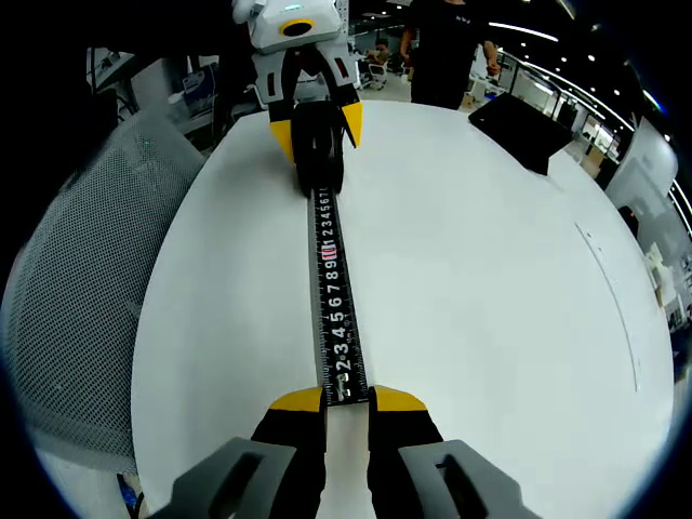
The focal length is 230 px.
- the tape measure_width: 2 cm
